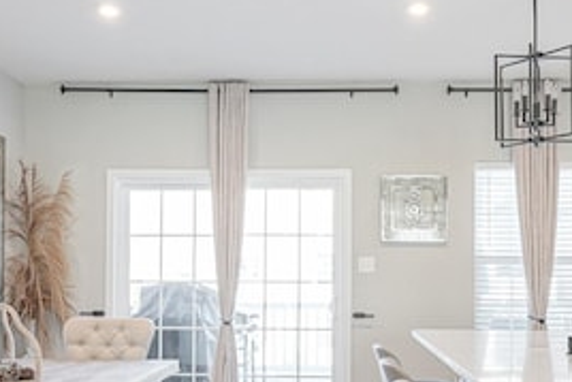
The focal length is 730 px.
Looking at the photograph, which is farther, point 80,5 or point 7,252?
point 7,252

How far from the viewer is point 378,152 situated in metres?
5.73

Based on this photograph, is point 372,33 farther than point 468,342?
Yes

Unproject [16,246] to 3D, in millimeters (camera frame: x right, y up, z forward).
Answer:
(-2084, -445, 5742)

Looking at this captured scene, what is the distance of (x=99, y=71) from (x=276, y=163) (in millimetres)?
1483

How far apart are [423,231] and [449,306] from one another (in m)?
0.61

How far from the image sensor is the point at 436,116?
5725 millimetres

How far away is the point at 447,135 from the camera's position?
18.7 ft

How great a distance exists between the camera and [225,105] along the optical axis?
575 cm

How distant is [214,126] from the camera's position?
5.74 metres

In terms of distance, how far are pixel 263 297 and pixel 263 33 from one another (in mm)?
2074

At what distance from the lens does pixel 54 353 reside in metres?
5.71

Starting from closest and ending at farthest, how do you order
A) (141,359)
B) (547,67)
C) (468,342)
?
(468,342)
(141,359)
(547,67)

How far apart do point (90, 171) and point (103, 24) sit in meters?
1.61

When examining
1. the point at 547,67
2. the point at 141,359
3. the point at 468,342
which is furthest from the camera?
the point at 547,67

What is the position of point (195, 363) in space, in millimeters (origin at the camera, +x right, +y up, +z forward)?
(-715, -1375, 5702)

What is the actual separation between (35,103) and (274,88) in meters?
1.92

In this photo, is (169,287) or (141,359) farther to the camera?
(169,287)

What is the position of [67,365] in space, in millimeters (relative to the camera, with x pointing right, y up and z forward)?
(-1117, -901, 3714)

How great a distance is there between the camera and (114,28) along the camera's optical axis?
4.70 meters

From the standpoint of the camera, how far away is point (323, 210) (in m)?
5.76

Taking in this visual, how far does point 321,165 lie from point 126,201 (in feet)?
5.20

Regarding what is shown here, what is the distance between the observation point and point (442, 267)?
5583mm
